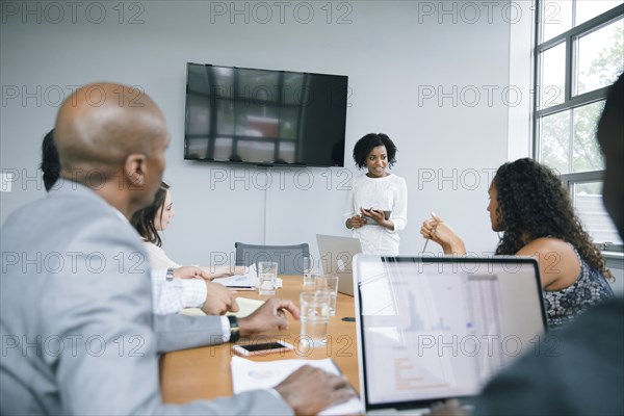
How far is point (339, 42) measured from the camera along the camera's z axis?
4695 mm

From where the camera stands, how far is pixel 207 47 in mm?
4426

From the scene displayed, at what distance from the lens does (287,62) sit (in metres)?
4.57

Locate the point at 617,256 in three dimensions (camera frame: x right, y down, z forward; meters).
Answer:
(2.45, 0.39, 4.00)

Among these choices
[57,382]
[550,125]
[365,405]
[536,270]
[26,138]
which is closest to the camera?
[57,382]

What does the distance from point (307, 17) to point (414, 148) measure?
62.7 inches

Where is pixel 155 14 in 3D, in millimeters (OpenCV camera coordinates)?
(-1358, -1682, 4328)

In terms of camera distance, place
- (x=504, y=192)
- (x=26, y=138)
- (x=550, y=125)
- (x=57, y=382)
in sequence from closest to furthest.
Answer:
(x=57, y=382) → (x=504, y=192) → (x=26, y=138) → (x=550, y=125)

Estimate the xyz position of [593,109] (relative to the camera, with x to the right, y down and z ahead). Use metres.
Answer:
(2.52, -0.88, 4.47)

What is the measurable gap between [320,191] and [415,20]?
76.7 inches

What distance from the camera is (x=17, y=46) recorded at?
13.6 feet

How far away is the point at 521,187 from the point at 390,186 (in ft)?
6.42

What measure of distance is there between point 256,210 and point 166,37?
5.55ft

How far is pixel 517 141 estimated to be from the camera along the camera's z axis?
5.12 m

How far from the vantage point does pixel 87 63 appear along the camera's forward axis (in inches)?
167

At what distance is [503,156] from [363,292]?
15.1 feet

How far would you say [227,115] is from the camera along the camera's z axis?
435 centimetres

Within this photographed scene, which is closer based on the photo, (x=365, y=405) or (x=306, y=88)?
(x=365, y=405)

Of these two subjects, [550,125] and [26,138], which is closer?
[26,138]

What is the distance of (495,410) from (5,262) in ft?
2.67

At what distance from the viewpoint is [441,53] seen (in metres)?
4.95

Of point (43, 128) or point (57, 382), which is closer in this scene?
point (57, 382)

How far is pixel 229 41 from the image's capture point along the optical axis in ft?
14.6
